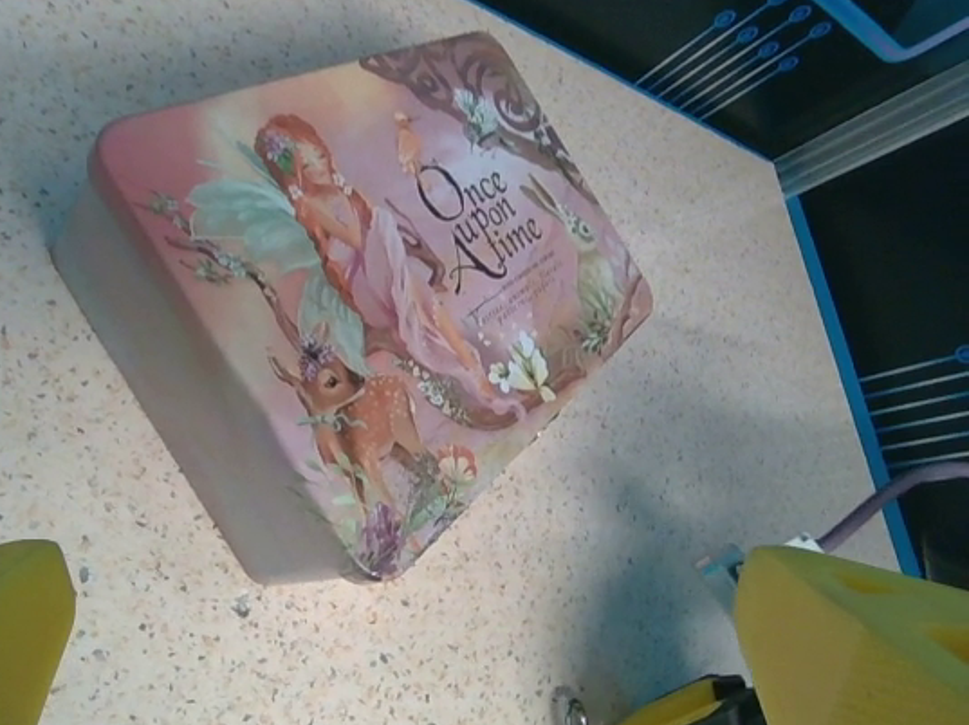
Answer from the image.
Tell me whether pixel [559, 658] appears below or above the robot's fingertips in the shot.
below
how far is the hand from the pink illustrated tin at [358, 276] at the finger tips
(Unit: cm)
18
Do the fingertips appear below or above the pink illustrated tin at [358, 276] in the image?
below
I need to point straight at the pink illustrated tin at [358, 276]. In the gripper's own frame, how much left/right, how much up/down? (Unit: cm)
left by 2, then down by 3
